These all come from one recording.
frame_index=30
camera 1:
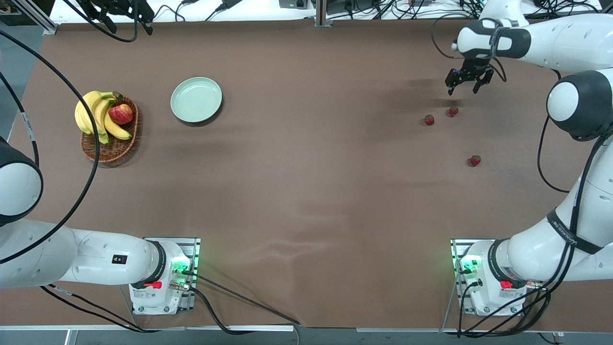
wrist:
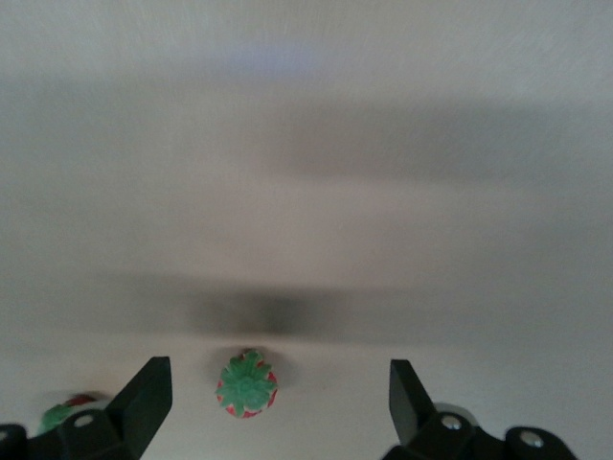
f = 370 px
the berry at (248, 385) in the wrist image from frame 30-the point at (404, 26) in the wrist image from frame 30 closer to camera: The point at (404, 26) in the wrist image from frame 30
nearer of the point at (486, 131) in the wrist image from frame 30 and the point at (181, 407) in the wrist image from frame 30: The point at (486, 131) in the wrist image from frame 30
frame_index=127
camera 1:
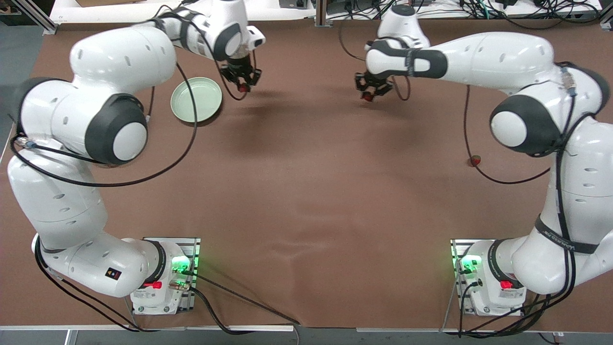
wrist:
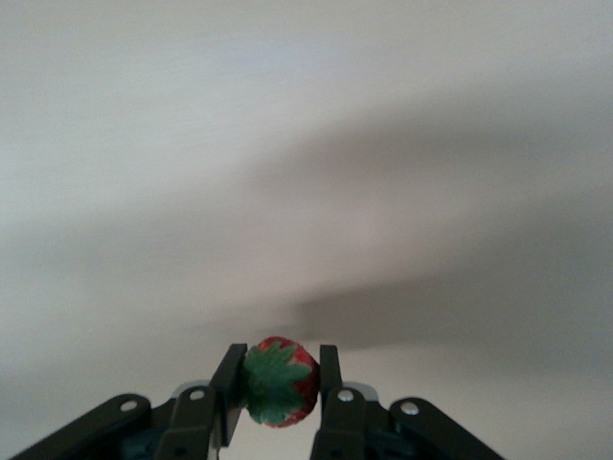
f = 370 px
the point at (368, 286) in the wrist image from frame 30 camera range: 18.7 centimeters
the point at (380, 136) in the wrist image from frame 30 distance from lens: 15.8 centimeters
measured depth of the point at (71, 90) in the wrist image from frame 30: 15.0 centimeters
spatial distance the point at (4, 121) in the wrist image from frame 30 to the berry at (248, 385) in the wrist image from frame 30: 16.4 centimeters
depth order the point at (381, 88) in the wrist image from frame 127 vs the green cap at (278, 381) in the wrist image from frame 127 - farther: The point at (381, 88) in the wrist image from frame 127
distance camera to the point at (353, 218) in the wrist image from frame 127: 17.4 centimeters
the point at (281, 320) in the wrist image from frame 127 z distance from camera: 19.4 centimeters
